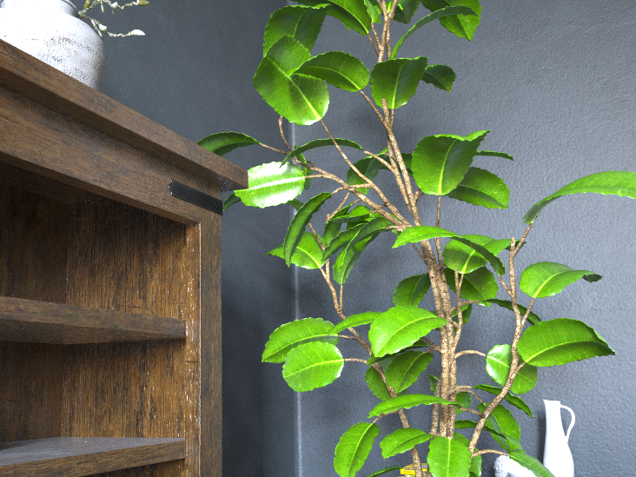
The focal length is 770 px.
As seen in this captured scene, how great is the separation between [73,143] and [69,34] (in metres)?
0.23

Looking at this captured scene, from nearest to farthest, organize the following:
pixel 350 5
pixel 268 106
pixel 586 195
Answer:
pixel 350 5, pixel 586 195, pixel 268 106

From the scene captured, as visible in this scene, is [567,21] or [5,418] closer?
[5,418]

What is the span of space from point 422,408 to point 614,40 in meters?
1.46

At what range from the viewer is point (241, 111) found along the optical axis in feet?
8.97

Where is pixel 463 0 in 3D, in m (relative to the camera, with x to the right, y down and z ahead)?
(0.37, -0.61, 2.00)

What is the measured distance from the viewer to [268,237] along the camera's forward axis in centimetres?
285

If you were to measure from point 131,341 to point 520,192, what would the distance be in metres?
1.64

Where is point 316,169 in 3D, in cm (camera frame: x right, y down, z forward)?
(0, -17, 194)

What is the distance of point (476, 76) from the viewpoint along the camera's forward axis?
2895 millimetres

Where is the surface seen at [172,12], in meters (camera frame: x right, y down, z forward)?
(-0.45, -0.69, 2.35)

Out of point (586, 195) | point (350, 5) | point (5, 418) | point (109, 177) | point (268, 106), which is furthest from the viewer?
point (268, 106)

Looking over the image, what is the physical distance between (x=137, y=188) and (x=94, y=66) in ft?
0.76

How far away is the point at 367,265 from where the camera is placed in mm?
2931

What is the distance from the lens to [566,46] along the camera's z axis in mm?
2790

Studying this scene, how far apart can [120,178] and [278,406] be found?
1671 millimetres

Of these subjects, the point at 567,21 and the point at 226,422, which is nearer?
the point at 226,422

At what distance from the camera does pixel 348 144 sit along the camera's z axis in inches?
73.0

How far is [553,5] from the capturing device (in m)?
2.83

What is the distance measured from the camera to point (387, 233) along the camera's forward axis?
292 centimetres

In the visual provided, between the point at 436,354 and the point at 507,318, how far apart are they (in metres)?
0.28

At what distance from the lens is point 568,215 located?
106 inches

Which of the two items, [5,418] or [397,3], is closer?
[5,418]
